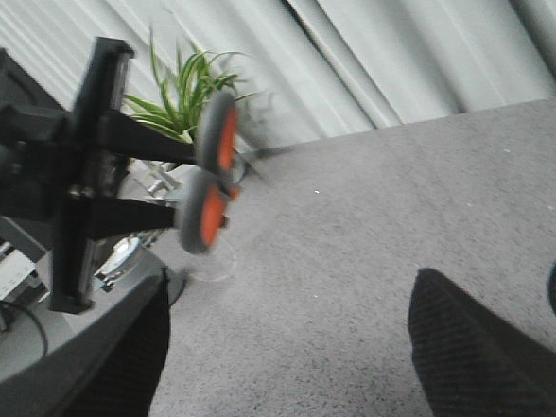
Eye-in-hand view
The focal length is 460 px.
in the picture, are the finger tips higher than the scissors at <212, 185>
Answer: No
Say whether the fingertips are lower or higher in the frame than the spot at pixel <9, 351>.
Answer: Higher
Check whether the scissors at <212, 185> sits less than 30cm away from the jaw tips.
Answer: Yes
